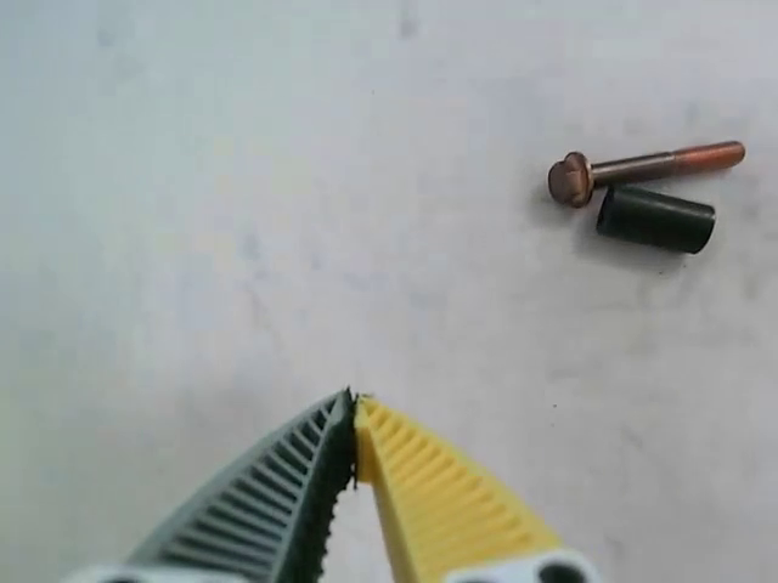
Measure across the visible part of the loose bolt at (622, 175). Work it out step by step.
True span: about 6.8 cm
Edges: (548, 181), (722, 169)
Span in the image = sqrt((722 - 548)^2 + (181 - 169)^2) = 174 px
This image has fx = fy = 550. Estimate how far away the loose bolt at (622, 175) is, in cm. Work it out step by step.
Distance = focal length * true span / span in the image = 550 * 6.8 / 174 = 21.5 cm
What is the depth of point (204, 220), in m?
0.214
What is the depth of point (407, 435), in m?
0.111
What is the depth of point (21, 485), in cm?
17.5
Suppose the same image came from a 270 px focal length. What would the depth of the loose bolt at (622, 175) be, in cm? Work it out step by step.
Distance = focal length * true span / span in the image = 270 * 6.8 / 174 = 10.6 cm
